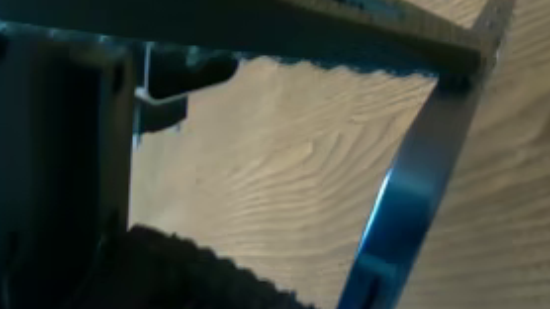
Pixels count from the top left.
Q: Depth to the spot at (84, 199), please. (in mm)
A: Somewhere near 157 mm.
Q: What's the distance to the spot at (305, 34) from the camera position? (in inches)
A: Roughly 4.0 in from the viewpoint.
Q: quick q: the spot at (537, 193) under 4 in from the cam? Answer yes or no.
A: no
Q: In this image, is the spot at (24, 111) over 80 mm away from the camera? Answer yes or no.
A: yes
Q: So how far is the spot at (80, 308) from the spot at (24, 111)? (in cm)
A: Around 6.0 cm.
